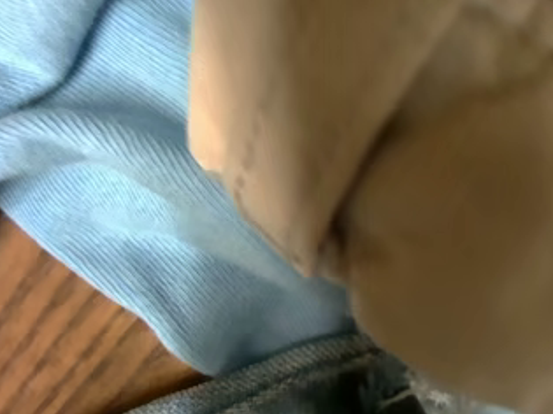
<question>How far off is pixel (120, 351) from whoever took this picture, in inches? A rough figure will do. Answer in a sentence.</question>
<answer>Along the camera's viewing axis, pixel (120, 351) is 4 inches out.</answer>
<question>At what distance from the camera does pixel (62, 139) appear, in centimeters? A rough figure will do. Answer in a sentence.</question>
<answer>The range from the camera to pixel (62, 139) is 9 centimeters.</answer>
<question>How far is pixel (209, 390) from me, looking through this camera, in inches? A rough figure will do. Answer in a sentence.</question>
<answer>From the viewpoint of this photo, pixel (209, 390) is 4 inches away.</answer>
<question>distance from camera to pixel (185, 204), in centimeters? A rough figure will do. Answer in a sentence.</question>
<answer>Pixel (185, 204) sits 9 centimeters from the camera.</answer>
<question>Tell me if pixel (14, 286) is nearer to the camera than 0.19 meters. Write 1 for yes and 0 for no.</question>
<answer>1</answer>
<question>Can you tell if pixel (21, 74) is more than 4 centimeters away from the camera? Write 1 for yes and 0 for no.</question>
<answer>1</answer>
